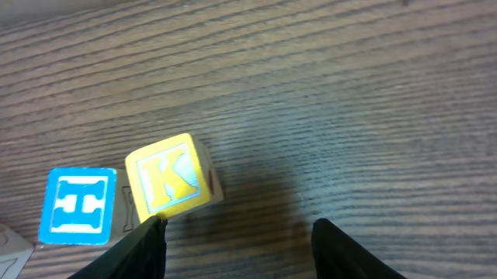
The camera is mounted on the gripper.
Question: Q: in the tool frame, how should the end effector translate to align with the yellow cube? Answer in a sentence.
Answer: The sideways and vertical offset from the gripper's axis to the yellow cube is 1.1 in to the left and 0.5 in up.

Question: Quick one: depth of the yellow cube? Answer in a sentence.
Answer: The yellow cube has a depth from the camera of 4.0 in.

